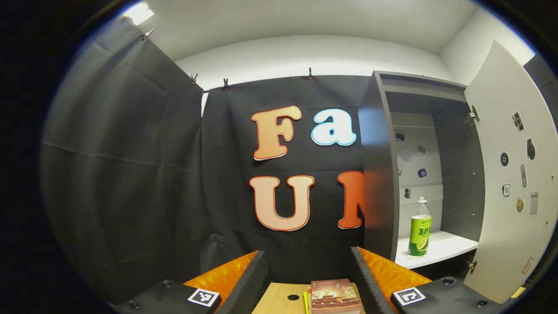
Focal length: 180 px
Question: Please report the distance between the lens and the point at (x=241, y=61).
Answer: The distance between the lens and the point at (x=241, y=61) is 5.5 ft.

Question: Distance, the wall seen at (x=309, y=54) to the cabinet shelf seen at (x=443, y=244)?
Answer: Between the wall seen at (x=309, y=54) and the cabinet shelf seen at (x=443, y=244), the distance is 6.5 ft.

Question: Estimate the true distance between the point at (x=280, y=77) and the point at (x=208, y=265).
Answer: The point at (x=208, y=265) lies at a distance from the point at (x=280, y=77) of about 4.4 ft.

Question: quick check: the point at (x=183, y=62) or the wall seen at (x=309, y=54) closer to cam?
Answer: Comparing the point at (x=183, y=62) with the wall seen at (x=309, y=54), the nearer to the camera is the wall seen at (x=309, y=54).

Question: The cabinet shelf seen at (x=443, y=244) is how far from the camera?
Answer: Measured from the camera, the cabinet shelf seen at (x=443, y=244) is 1.1 ft away.

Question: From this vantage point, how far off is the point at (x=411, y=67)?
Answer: The point at (x=411, y=67) sits 4.5 ft from the camera.

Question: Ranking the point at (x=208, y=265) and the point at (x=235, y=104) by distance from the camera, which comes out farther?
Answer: Between the point at (x=235, y=104) and the point at (x=208, y=265), the one that lies farther from the camera is the point at (x=235, y=104).

